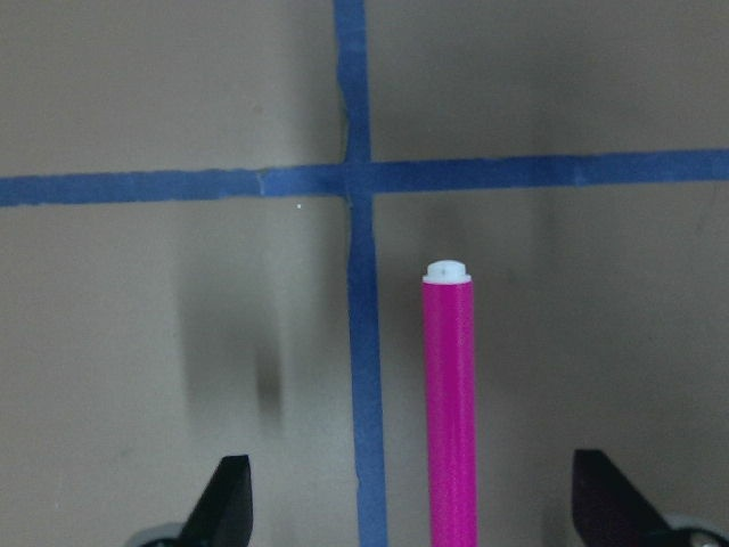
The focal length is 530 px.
(1) The surface at 106,513 from the surface at 467,96, distance? Roughly is fine.
Solution: 19cm
(2) What distance is the surface at 502,133 from the camera at? Roughly is fine.
Solution: 17cm
(3) Distance, the surface at 83,190 to the surface at 502,133? Roughly is fine.
Solution: 14cm
(4) Range to the surface at 83,190? Roughly is fine.
Solution: 17cm
